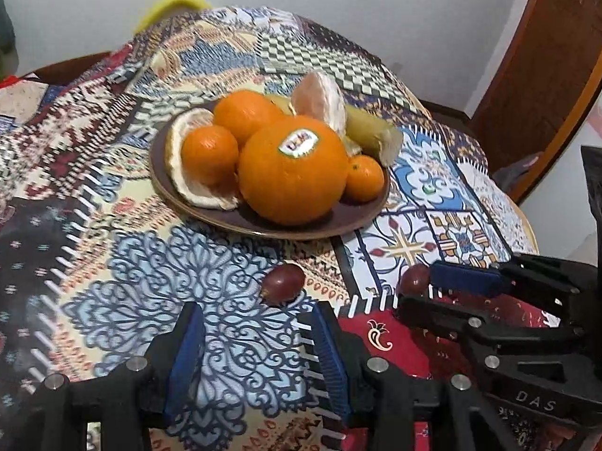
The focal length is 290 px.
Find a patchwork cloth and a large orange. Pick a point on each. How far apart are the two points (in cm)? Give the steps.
Patchwork cloth: pixel (50, 258), depth ≈ 14.2 cm
Large orange: pixel (293, 162), depth ≈ 14.2 cm
Gap across the image ≈ 15.2 cm
Depth gap = 14.2 - 14.2 = 0.0 cm
Total distance = sqrt(gap across the image^2 + depth gap^2) = sqrt(15.2^2 + 0.0^2) = 15.2 cm
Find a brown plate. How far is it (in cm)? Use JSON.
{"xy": [345, 218], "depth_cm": 18.3}
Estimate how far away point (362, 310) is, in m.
0.155
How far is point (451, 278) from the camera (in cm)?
15.5
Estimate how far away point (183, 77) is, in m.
0.341
